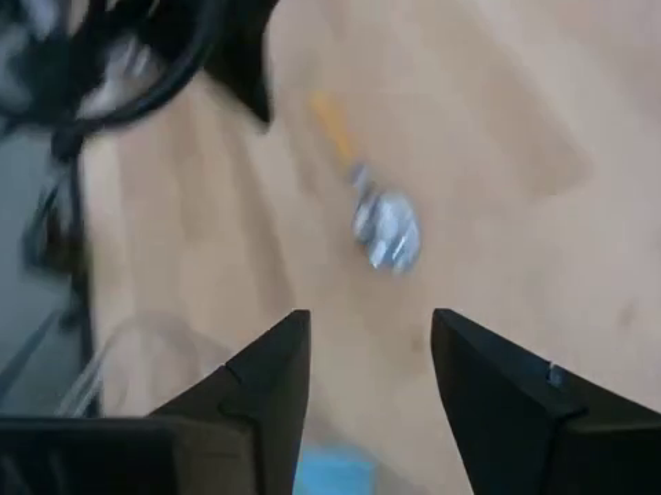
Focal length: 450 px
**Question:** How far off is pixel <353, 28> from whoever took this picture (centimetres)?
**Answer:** 43.0

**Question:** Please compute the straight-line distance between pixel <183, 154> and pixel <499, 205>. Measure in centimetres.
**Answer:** 30.0

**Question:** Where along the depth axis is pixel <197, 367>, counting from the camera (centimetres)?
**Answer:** 35.1

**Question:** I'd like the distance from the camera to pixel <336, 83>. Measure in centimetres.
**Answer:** 41.2

